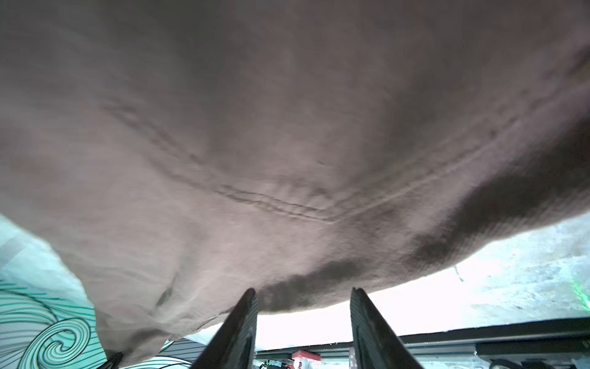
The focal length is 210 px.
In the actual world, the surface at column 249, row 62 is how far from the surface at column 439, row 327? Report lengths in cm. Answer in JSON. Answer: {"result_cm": 27.8}
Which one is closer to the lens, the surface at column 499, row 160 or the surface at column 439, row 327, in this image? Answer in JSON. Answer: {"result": "surface at column 499, row 160"}
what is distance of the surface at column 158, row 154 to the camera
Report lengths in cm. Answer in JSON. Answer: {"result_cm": 9.5}
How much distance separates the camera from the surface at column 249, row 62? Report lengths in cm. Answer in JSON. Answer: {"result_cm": 6.4}
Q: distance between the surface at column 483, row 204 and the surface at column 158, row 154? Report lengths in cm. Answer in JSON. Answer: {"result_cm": 13.4}
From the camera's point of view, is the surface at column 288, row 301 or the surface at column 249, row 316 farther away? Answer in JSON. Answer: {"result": "surface at column 288, row 301"}
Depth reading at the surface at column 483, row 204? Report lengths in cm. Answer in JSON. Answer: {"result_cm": 7.4}
